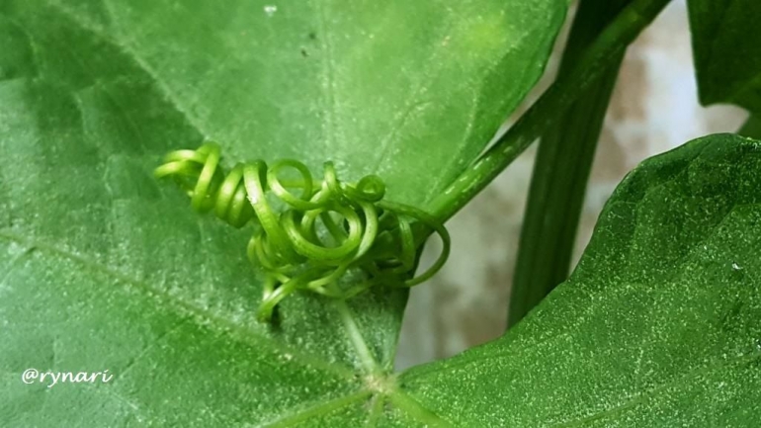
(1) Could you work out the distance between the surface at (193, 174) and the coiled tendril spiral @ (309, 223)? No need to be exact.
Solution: 2 cm.
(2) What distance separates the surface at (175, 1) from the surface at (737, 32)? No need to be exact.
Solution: 9 cm.
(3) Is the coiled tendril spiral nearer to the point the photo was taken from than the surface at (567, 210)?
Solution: Yes.
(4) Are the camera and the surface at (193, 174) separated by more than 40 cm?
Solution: No.
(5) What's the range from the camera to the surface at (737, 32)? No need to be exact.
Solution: 21 cm.
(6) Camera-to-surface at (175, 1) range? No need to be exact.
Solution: 21 cm.
